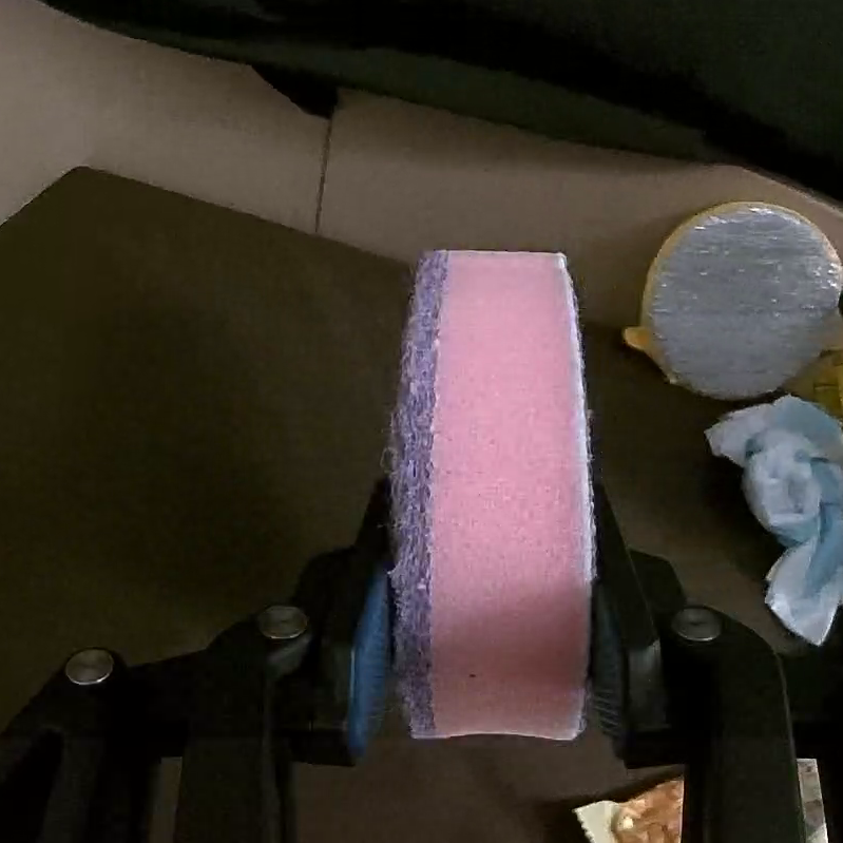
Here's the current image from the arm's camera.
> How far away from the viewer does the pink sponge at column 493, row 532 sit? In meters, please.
0.084 meters.
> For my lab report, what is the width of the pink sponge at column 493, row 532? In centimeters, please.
2.8 centimeters.
